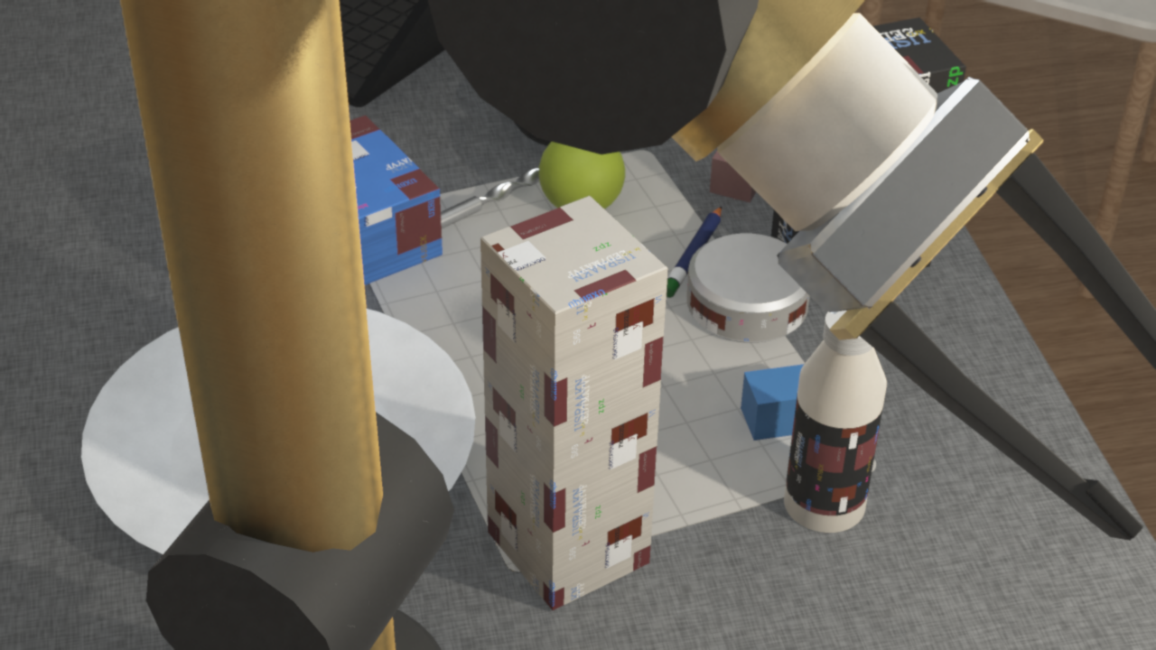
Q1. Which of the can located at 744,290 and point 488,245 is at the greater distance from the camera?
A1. The can located at 744,290.

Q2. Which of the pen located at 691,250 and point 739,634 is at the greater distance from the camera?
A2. The pen located at 691,250.

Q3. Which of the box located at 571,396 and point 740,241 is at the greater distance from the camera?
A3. Point 740,241.

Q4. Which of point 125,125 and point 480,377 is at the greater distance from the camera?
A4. Point 125,125.

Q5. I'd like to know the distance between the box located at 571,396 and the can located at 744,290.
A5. 0.31 m.

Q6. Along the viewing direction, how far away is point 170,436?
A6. 1.17 m.

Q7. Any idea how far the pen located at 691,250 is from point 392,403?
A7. 0.26 m.

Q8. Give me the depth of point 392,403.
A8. 1.19 m.

